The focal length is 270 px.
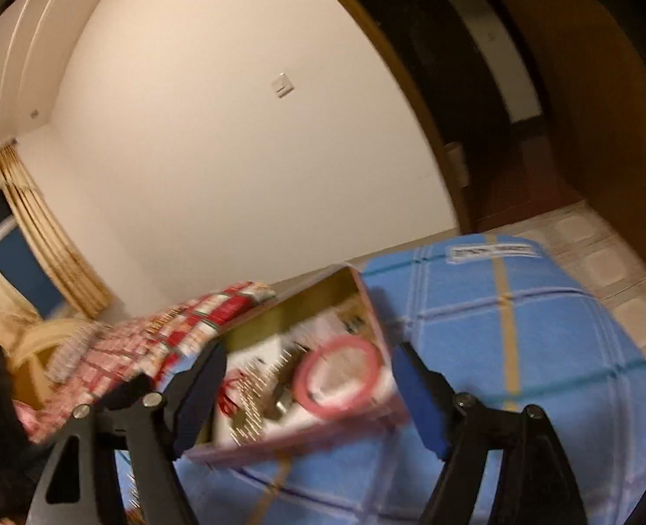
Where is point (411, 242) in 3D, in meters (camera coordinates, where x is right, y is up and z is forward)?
(0.450, 0.104, 1.303)

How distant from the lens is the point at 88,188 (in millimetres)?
1547

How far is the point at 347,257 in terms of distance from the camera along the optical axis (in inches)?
56.65

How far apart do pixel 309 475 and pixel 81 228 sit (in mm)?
2492

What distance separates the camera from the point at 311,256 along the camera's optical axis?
148.8 cm

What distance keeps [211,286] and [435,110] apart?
2.45 metres

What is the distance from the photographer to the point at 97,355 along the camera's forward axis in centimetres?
90.3

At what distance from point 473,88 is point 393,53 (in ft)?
5.55

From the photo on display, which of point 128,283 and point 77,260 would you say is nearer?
point 77,260

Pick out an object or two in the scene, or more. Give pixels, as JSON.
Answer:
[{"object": "box", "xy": [370, 301]}]

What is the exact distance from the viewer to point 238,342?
11.65 inches

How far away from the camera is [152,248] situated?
1752 mm

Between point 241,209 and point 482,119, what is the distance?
2311mm

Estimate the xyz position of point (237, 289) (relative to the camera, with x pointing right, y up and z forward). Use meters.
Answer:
(-0.207, -0.064, 0.626)

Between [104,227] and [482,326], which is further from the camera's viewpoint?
[104,227]

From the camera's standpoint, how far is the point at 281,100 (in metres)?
1.03

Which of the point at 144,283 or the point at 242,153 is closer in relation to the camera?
the point at 242,153

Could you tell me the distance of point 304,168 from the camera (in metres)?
1.20
